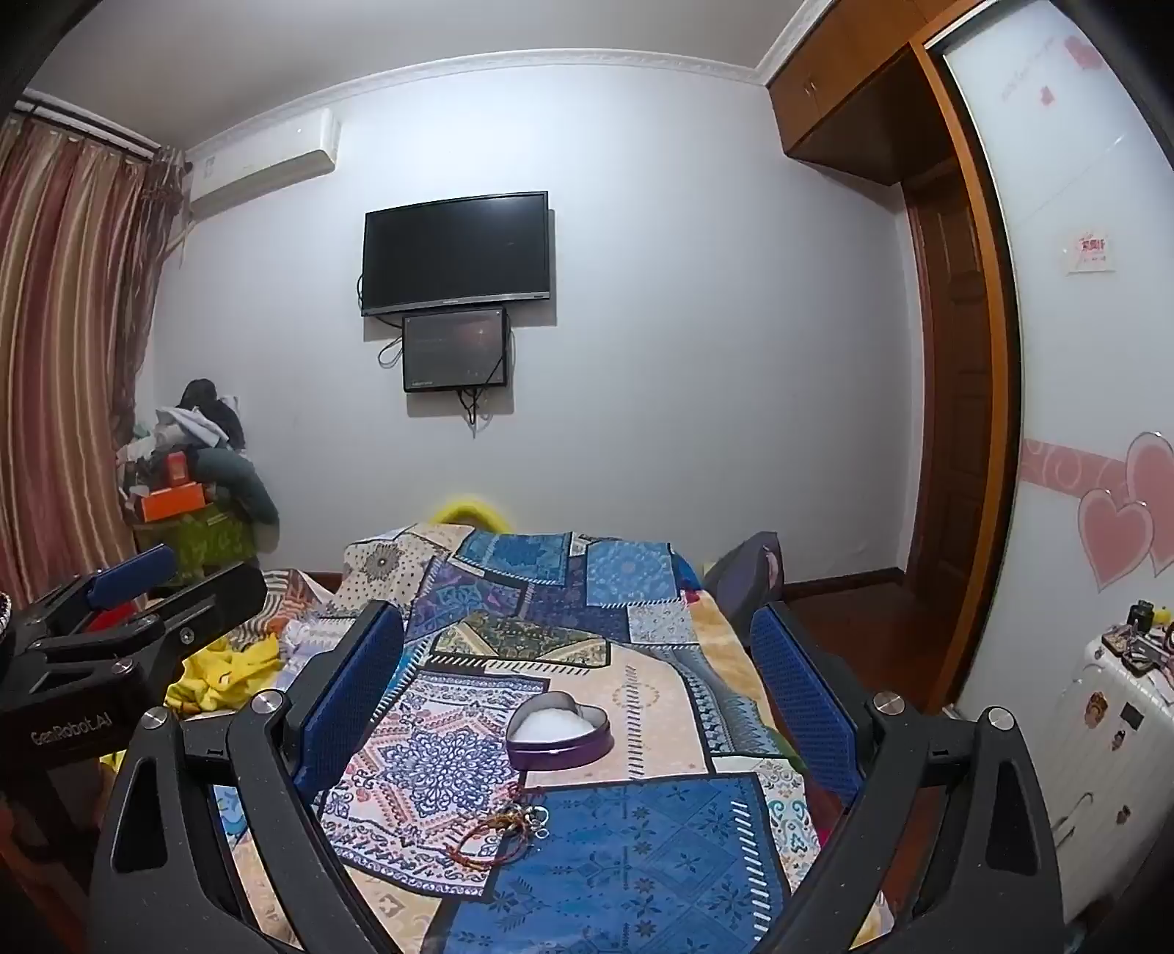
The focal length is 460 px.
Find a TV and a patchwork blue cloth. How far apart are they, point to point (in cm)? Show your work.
TV: at (478, 249), depth ~ 146.3 cm
Patchwork blue cloth: at (625, 571), depth ~ 96.7 cm
Offset across the image ~ 113.3 cm
Depth offset = 146.3 - 96.7 = 49.6 cm
Distance = sqrt(offset across the image**2 + depth offset**2) = sqrt(113.3**2 + 49.6**2) = 123.7 cm
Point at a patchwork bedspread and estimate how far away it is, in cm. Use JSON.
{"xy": [682, 839], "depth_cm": 24.9}
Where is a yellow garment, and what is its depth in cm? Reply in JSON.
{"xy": [221, 677], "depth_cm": 54.5}
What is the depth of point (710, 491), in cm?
173.6
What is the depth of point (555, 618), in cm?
83.6
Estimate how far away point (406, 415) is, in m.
1.641
